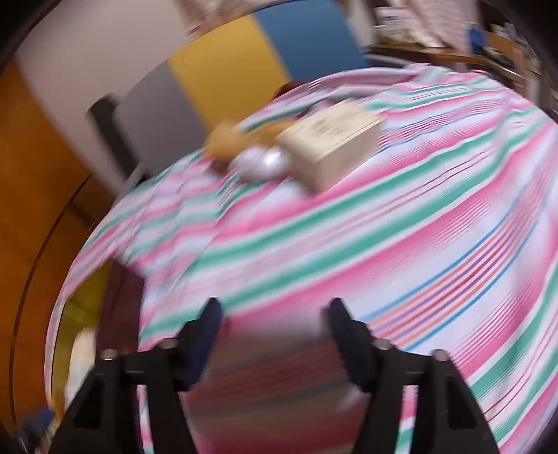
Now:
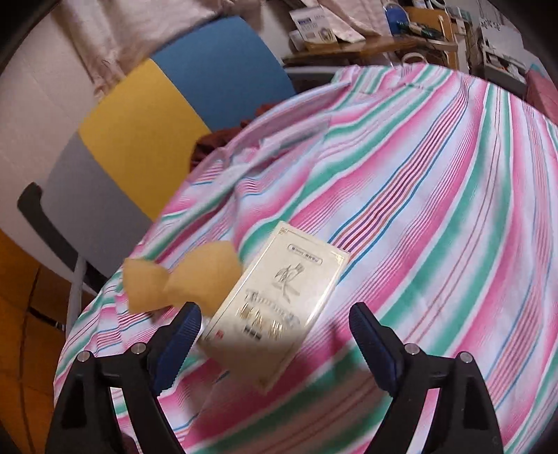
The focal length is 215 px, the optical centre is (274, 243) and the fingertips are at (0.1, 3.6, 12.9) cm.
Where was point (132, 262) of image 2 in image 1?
[221, 128]
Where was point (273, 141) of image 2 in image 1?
[346, 89]
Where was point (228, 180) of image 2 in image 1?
[307, 100]
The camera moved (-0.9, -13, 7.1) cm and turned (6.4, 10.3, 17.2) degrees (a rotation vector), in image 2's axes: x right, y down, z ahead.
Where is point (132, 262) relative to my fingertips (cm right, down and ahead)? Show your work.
Same point in image 1: (221, 128)
Lens distortion: too large to triangulate
Depth by eye ≈ 20.4 cm
Right of the camera ≈ -16.1 cm
Down from the camera ≈ 2.1 cm
Offset = (right, down, depth) - fingertips = (-16.1, 2.1, 20.4) - (0.1, 3.6, 12.9) = (-16.2, -1.5, 7.5) cm
Would the fingertips close on that exact spot? no
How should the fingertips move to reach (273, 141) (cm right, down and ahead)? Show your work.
Same point in image 1: (346, 89)
Lens distortion: too large to triangulate
Depth by eye ≈ 28.4 cm
Right of the camera ≈ -0.1 cm
Down from the camera ≈ -14.6 cm
Offset = (right, down, depth) - fingertips = (-0.1, -14.6, 28.4) - (0.1, 3.6, 12.9) = (-0.2, -18.2, 15.5) cm
Would the fingertips close on that exact spot? no
